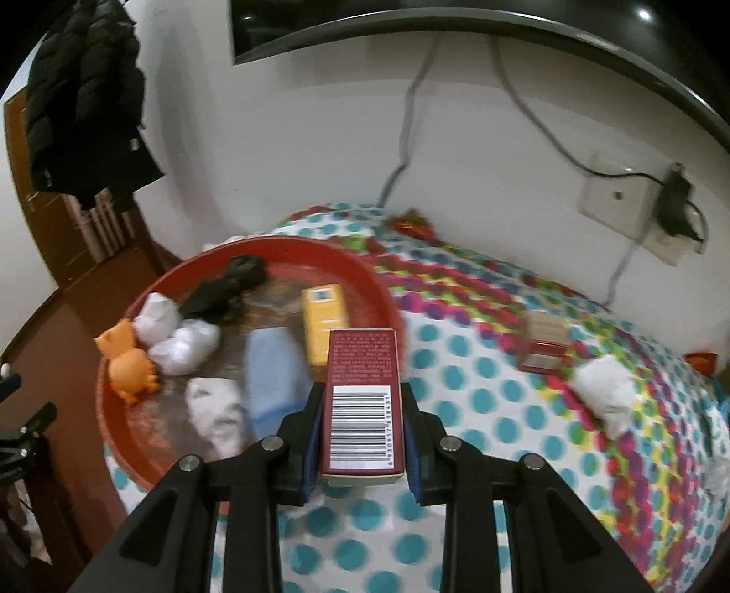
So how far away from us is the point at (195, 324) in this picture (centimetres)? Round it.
25 centimetres
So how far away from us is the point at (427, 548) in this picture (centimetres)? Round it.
14 centimetres
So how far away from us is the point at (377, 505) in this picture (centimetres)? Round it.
16 centimetres
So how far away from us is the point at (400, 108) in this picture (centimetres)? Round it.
31 centimetres
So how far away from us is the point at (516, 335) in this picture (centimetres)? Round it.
27 centimetres
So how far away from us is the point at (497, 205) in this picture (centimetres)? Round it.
32 centimetres
